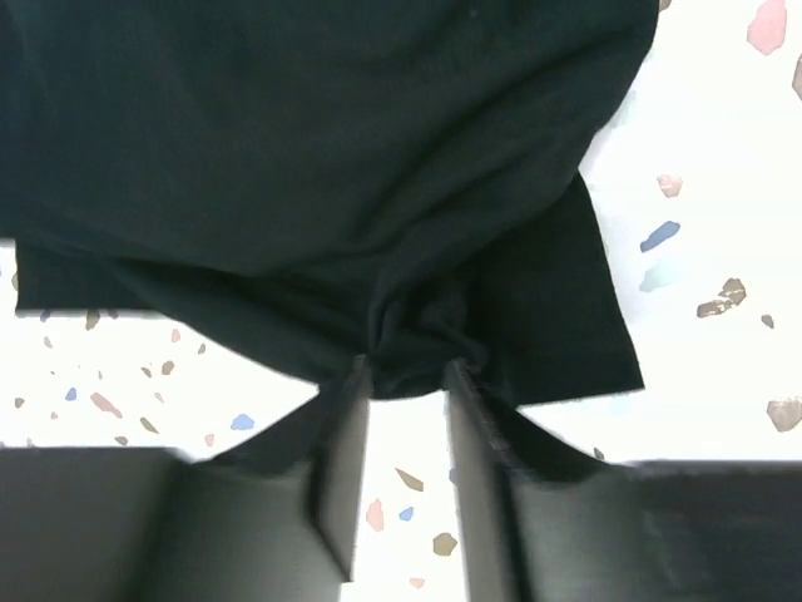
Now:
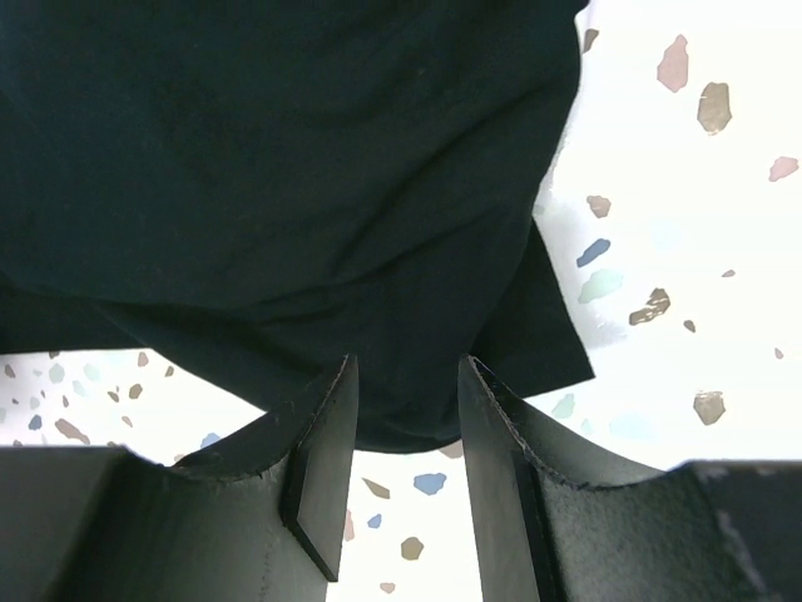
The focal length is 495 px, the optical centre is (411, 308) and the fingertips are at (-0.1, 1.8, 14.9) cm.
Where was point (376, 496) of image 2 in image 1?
[409, 487]
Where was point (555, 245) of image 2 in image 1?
[616, 226]
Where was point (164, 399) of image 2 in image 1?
[196, 377]
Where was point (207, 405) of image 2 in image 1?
[236, 383]
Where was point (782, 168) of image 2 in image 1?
out of view
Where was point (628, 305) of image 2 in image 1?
[696, 296]
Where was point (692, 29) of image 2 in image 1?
out of view
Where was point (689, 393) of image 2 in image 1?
[762, 397]
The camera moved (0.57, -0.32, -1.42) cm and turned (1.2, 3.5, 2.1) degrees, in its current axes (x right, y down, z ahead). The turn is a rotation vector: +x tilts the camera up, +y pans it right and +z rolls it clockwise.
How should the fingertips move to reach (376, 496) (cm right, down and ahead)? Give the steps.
In image 1: (409, 487)
Lens distortion: small
Without the rotation = (409, 487) rotated by (-1.2, -3.5, -2.1) degrees = (385, 500)
Shift in x = 385 - 376 = 9 px, too small to triangulate
Estimated depth ≈ 26.7 cm
Right of the camera = (x - centre x) · depth / focal length = (376 - 411) · 26.7 / 495 = -1.9 cm
Down from the camera = (y - centre y) · depth / focal length = (496 - 308) · 26.7 / 495 = 10.1 cm
From the fingertips = (right, down, depth) - fingertips = (-1.9, 10.1, 26.7) - (-0.1, 1.8, 14.9) = (-1.8, 8.3, 11.8) cm
Is that point where the fingertips would close? no
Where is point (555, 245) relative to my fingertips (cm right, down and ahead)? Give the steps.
In image 1: (616, 226)
Lens distortion: small
Without the rotation = (616, 226) rotated by (-1.2, -3.5, -2.1) degrees = (578, 232)
Shift in x = 578 - 555 = 23 px
Pixels from centre = 578 - 411 = 167 px
Depth = (focal length · move right - pixels from centre · move ahead) / shift = (495 · 0.57 - 167 · (-1.42)) / 23 = (282.15 - (-237.14)) / 23 = 519.29 / 23 = 22.6 cm
Right of the camera = (x - centre x) · depth / focal length = (555 - 411) · 22.6 / 495 = 6.6 cm
Down from the camera = (y - centre y) · depth / focal length = (245 - 308) · 22.6 / 495 = -2.9 cm
From the fingertips = (right, down, depth) - fingertips = (6.6, -2.9, 22.6) - (-0.1, 1.8, 14.9) = (6.7, -4.7, 7.7) cm
Is that point where the fingertips would close? no
